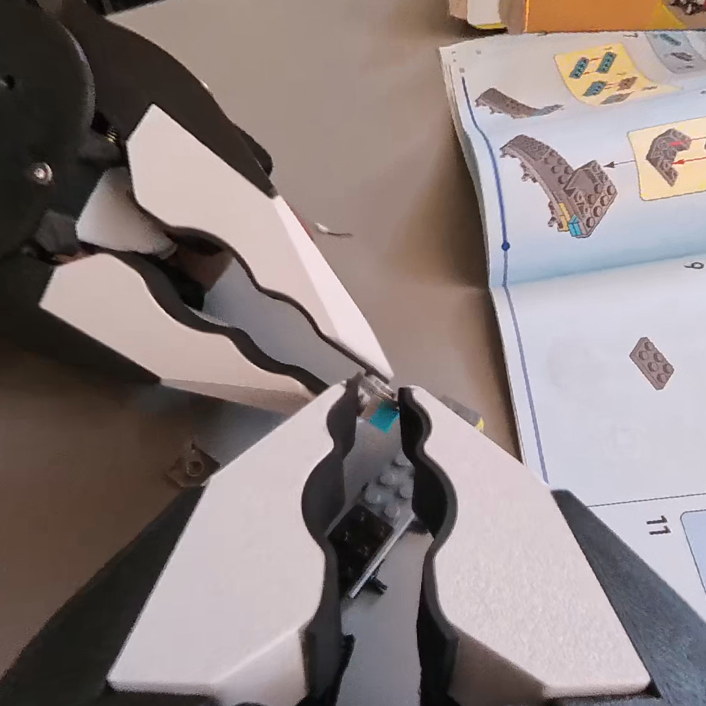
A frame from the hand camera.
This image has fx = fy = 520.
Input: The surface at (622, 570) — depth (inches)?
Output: around 2.9 inches
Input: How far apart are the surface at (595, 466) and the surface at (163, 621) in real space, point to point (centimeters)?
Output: around 14.5 centimeters
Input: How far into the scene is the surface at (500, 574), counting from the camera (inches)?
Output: around 2.9 inches
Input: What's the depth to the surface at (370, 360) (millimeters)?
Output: around 170 millimeters
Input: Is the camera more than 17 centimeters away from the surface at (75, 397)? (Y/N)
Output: Y
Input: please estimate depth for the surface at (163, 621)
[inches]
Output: around 2.6 inches
